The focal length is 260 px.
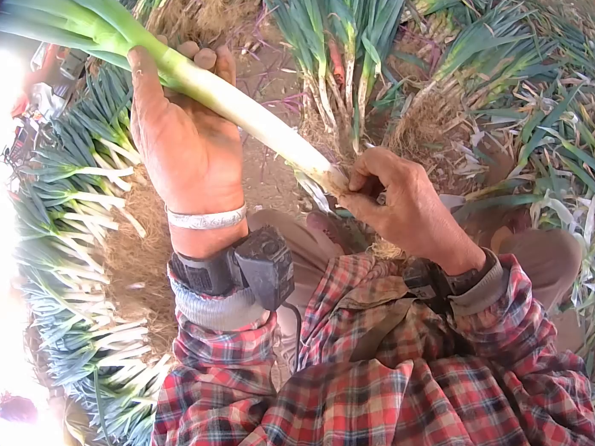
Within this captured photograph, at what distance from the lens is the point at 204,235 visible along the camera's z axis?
17.4cm

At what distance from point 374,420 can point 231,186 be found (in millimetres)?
199

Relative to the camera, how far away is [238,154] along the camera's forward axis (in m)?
0.173

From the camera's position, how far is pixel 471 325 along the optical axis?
0.210 metres

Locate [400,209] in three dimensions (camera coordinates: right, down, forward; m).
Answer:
(0.089, -0.012, 0.218)

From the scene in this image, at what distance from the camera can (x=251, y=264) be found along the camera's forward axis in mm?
165

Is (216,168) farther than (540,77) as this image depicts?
No

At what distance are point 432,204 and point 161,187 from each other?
8.50 inches

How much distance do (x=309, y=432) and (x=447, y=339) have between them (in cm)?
21.1

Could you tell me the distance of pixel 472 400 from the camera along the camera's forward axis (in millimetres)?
150

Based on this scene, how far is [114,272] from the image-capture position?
0.773m

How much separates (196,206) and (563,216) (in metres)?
0.936

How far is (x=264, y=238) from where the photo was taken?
172 mm

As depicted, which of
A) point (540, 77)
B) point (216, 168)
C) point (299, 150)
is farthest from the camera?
point (540, 77)

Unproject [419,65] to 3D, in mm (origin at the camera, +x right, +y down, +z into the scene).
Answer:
(445, -615, 797)

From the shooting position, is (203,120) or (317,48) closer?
(203,120)

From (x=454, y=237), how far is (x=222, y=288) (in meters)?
0.203

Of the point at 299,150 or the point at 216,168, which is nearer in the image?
the point at 216,168

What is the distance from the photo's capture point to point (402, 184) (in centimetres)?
21.2

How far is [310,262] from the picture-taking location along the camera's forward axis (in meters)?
0.479

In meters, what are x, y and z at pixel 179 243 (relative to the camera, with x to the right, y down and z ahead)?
(-0.087, 0.014, 0.178)

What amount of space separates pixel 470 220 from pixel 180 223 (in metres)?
0.833

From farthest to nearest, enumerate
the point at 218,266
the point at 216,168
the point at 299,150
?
the point at 299,150 → the point at 218,266 → the point at 216,168
